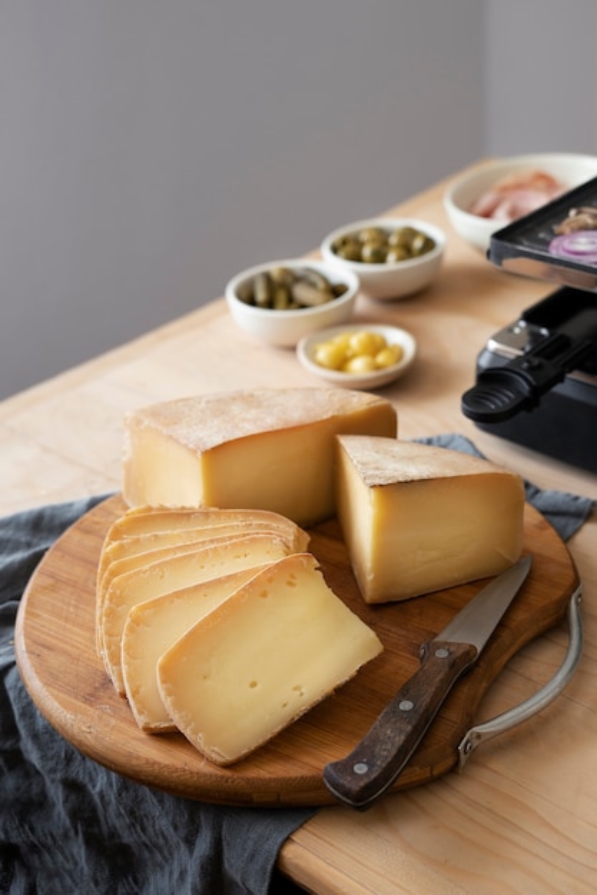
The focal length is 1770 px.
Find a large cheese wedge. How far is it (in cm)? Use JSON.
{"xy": [246, 449], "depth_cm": 112.0}
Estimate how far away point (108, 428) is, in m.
1.319
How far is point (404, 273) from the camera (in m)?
1.432
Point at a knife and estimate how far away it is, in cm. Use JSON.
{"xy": [421, 694], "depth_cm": 98.0}
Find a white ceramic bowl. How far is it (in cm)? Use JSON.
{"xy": [292, 318], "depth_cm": 137.3}
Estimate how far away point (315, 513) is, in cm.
115.3
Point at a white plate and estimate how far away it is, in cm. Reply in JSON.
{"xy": [358, 378], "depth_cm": 131.3}
